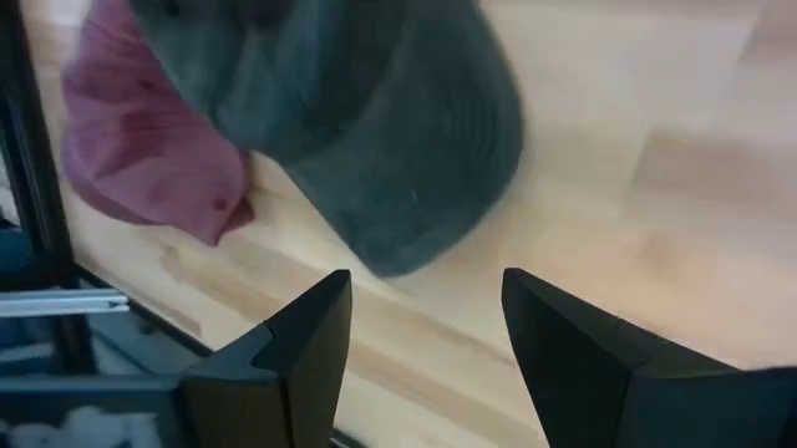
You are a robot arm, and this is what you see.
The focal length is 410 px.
Is the maroon hat right of the gripper or left of it?
=> left
Forward gap along the gripper's pointing direction between gripper tips and the maroon hat? (in metres) A rough figure will do.
=> 0.20 m
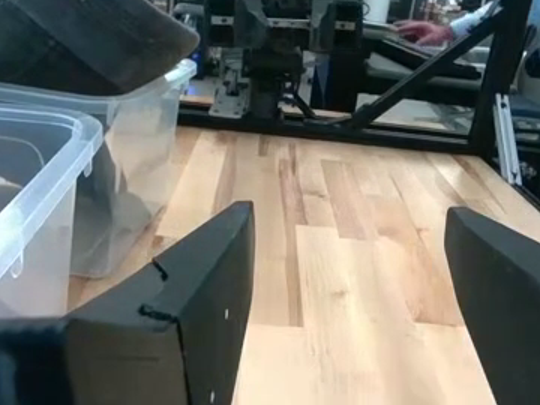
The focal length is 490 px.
Is the grey cap @ [9, 2] right of the gripper or left of it?
=> left
Forward gap along the gripper's pointing direction between gripper tips and the grey cap @ [9, 2]? (in metres) A rough figure will do.
=> 0.22 m
